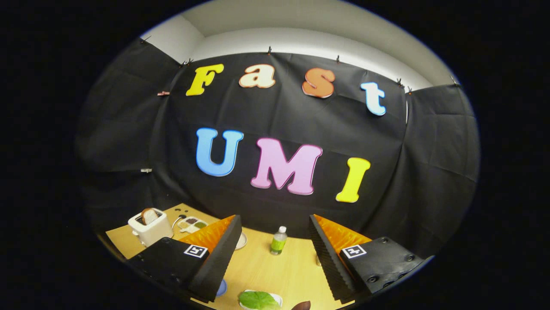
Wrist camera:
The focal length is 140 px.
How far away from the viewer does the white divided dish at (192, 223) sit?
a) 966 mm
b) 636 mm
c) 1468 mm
b) 636 mm
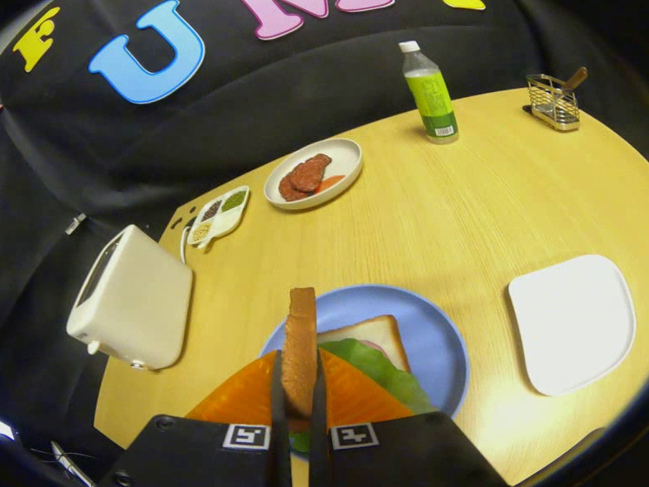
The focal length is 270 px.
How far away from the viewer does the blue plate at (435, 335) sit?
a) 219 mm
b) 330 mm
a) 219 mm
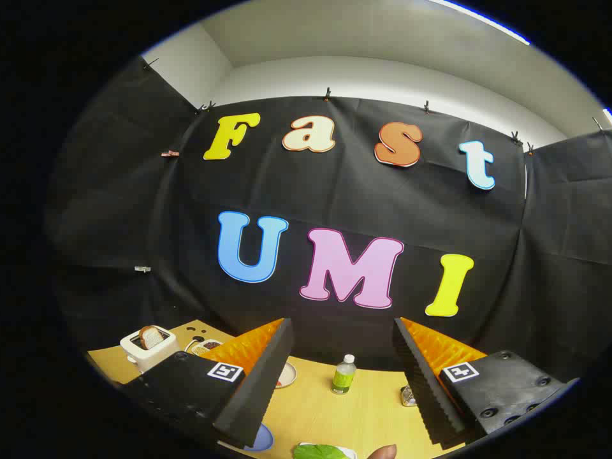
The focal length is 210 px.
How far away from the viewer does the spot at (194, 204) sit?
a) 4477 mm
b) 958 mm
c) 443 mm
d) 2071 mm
b) 958 mm
